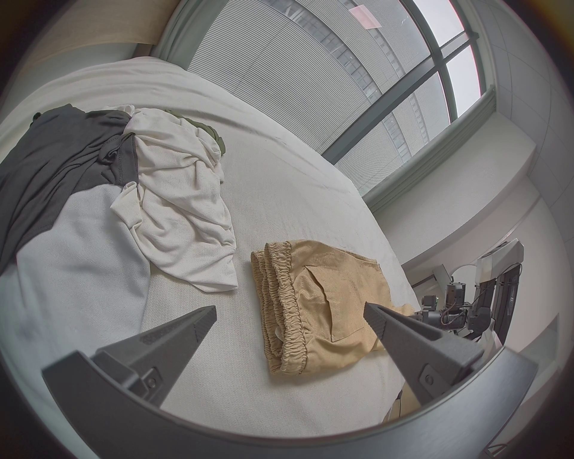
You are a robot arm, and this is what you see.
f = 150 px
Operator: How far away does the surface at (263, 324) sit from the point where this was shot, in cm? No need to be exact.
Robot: Approximately 17 cm.
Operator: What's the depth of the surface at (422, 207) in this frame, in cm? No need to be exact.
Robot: 146 cm or so.
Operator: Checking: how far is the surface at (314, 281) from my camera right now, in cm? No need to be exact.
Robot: It's about 22 cm away.
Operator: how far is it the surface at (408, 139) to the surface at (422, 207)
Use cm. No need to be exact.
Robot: Estimated: 81 cm.
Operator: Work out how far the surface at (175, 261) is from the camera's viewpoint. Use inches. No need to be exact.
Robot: The camera is 5 in from the surface at (175, 261).
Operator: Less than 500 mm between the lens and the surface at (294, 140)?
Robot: No
